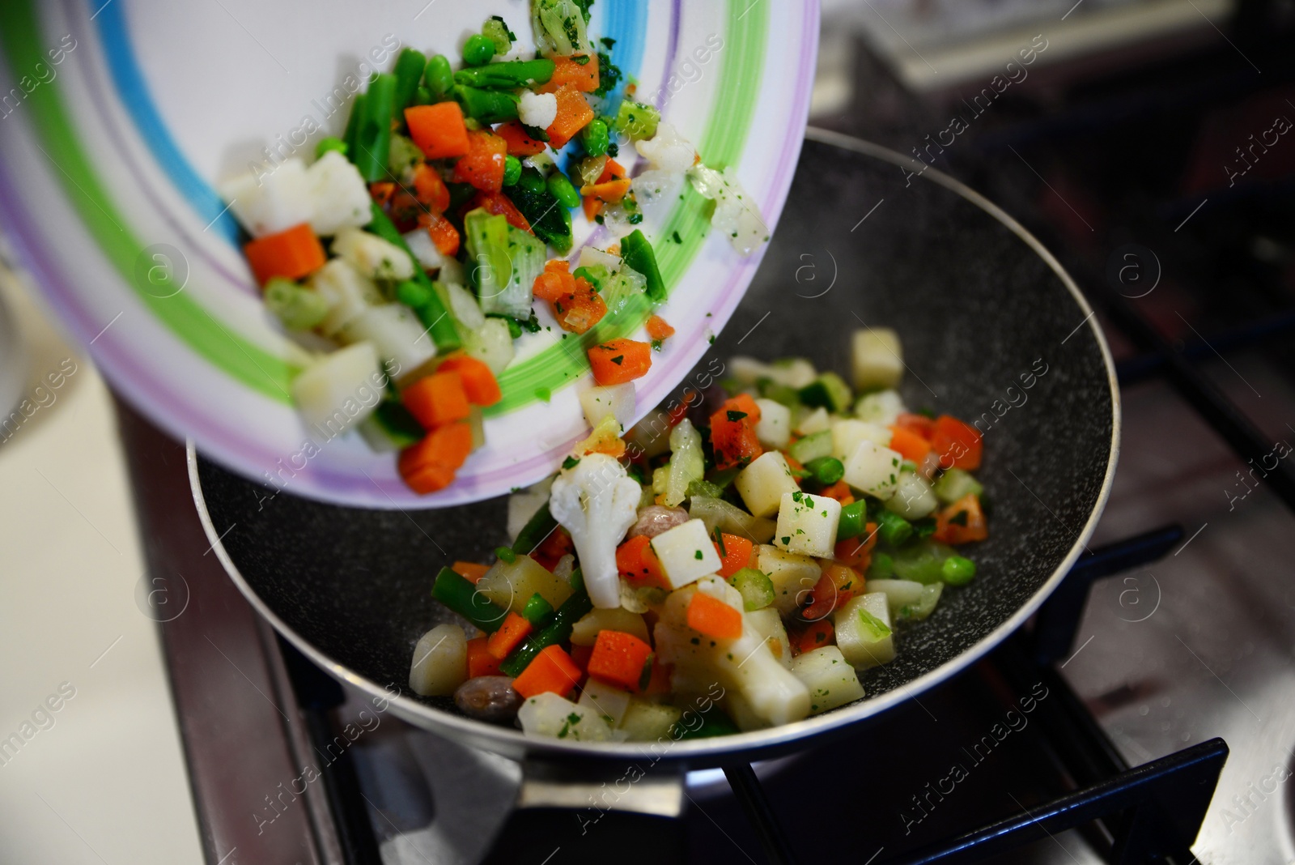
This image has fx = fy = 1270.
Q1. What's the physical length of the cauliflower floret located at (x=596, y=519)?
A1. 1.6 inches

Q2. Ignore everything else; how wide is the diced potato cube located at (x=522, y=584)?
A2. 0.6 inches

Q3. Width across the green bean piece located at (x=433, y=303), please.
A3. 0.3 inches

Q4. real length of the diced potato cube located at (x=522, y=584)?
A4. 1.1 inches

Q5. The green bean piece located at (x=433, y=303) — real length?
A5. 1.7 inches

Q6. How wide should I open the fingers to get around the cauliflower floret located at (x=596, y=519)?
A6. 0.8 inches

